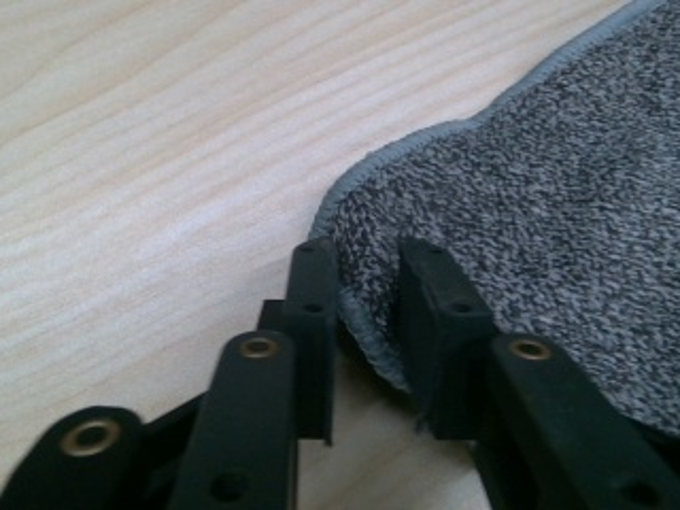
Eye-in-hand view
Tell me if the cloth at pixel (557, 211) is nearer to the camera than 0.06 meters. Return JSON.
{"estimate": false}
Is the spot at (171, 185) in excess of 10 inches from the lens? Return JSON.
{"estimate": false}
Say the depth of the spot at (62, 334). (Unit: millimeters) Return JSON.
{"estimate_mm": 109}
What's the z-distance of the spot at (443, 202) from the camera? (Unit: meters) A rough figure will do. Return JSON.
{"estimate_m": 0.10}
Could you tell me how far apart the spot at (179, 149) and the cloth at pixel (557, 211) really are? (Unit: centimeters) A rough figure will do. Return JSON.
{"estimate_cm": 10}
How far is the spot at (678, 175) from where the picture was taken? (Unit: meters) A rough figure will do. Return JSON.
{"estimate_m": 0.11}
